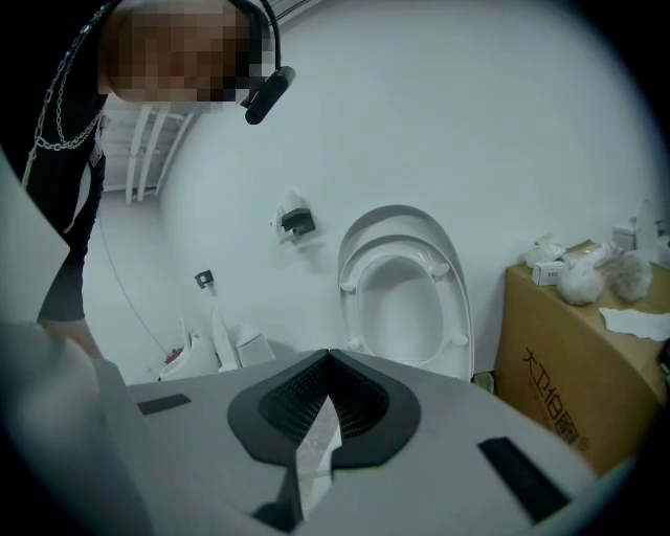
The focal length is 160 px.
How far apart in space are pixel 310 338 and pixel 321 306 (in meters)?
0.25

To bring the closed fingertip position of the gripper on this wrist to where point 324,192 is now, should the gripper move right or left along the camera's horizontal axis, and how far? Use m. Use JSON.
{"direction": "left", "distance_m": 0.034}

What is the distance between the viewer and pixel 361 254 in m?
0.40

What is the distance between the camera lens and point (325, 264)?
2.320 feet

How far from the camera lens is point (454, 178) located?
0.42 m

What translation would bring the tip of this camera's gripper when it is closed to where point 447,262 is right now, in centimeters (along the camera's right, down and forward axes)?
(25.4, -6.6, 19.8)

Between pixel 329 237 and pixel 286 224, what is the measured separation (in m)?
0.18

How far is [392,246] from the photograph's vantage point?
0.37 meters

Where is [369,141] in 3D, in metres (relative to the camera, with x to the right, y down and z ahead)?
(0.130, -0.468, 0.494)

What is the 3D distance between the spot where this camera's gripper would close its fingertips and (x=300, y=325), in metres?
0.83

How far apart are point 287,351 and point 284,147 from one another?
119.8 centimetres

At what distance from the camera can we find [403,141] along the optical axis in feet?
1.47

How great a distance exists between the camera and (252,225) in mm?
815

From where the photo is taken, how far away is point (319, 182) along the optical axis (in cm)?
61.1

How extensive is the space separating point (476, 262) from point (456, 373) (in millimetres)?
385

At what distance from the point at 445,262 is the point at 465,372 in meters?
0.30

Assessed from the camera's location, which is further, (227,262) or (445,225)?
(227,262)

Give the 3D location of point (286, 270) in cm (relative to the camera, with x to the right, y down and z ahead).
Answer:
(-24.6, 1.4, 80.4)

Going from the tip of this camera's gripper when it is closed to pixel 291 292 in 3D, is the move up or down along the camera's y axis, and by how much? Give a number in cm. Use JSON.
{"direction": "down", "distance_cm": 7.9}

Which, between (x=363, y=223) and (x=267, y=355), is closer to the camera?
(x=363, y=223)

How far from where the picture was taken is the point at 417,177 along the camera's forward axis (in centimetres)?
47.2

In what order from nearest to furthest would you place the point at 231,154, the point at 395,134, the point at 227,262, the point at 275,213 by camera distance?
the point at 395,134, the point at 275,213, the point at 231,154, the point at 227,262

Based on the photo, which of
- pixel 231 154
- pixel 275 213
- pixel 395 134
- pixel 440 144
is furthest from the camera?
pixel 231 154

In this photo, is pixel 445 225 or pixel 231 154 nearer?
pixel 445 225

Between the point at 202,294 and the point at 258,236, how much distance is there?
3.714ft

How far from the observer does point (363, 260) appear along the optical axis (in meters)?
0.40

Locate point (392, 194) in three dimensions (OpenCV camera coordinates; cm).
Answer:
(20.8, -26.4, 52.3)
